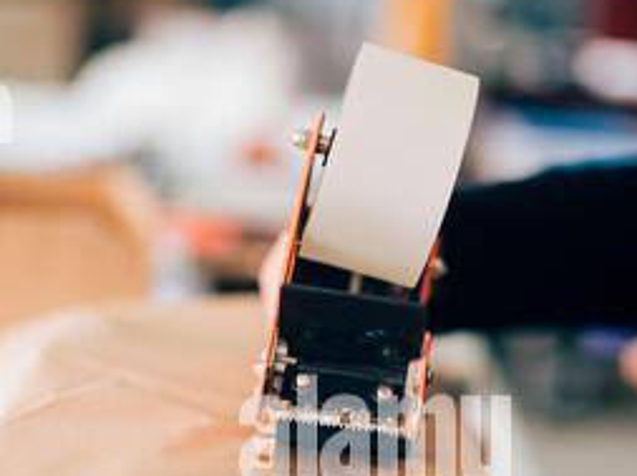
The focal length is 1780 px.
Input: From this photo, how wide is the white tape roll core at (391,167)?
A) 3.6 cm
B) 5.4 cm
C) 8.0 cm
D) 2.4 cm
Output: B
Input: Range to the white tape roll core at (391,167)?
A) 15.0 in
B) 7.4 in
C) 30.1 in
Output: C
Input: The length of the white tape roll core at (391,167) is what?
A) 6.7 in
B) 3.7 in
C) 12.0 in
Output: B
